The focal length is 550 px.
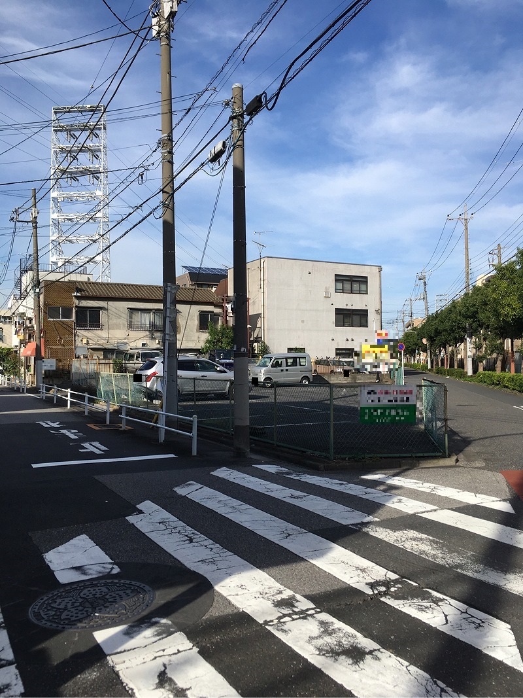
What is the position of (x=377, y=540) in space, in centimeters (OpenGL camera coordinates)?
(121, -199, -578)

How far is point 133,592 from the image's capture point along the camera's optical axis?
14.6 ft

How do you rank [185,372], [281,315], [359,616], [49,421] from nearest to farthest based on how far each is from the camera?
[359,616] < [49,421] < [185,372] < [281,315]

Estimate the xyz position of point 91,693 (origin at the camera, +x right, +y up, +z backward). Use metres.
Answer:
(-0.95, -1.92, -3.09)

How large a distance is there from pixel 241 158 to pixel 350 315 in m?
42.5

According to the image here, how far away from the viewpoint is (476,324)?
44062 millimetres

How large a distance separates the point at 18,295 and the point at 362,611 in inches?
2375

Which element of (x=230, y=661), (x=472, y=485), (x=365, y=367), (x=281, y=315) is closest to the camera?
(x=230, y=661)

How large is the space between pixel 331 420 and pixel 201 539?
4.53 meters

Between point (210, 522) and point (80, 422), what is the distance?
12.0 metres

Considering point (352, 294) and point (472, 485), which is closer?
point (472, 485)

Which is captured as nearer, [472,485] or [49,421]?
[472,485]

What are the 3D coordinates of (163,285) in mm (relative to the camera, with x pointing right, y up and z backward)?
(-2638, 1711, -14953)

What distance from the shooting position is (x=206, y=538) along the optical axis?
19.2 feet

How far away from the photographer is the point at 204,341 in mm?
45938

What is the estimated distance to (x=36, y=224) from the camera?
33469 millimetres

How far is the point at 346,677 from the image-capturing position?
3.24m

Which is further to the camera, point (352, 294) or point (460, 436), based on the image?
point (352, 294)

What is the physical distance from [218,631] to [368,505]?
385 cm

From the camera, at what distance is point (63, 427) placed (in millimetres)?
15852

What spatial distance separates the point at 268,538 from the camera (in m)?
5.82

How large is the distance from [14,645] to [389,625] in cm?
253

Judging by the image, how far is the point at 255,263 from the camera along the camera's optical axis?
164 feet
